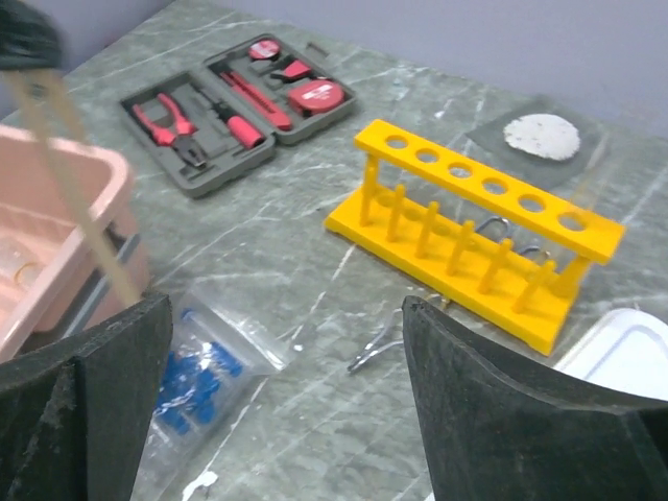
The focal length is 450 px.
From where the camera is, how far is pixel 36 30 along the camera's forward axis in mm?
152

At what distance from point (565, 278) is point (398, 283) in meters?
0.142

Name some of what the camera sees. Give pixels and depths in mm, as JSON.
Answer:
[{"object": "small metal clip", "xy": [379, 344], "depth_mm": 405}, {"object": "bag", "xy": [201, 381], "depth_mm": 349}]

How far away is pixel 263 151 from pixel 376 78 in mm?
218

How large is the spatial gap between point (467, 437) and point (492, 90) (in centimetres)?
60.8

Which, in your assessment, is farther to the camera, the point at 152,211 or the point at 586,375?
the point at 152,211

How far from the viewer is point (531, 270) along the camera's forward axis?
0.426 metres

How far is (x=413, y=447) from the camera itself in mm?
358

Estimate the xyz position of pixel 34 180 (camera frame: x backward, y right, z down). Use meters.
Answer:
(-0.379, -0.264, -0.062)

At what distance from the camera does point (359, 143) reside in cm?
42.2

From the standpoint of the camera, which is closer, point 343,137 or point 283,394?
point 283,394

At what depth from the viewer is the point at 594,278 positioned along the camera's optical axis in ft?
1.481

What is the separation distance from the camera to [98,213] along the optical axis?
0.981ft

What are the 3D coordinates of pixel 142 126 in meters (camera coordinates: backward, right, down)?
(-0.536, -0.234, -0.151)

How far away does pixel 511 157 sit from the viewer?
542 millimetres

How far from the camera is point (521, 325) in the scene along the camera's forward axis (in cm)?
39.2

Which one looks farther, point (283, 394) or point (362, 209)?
point (362, 209)

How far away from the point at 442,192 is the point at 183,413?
1.137 feet
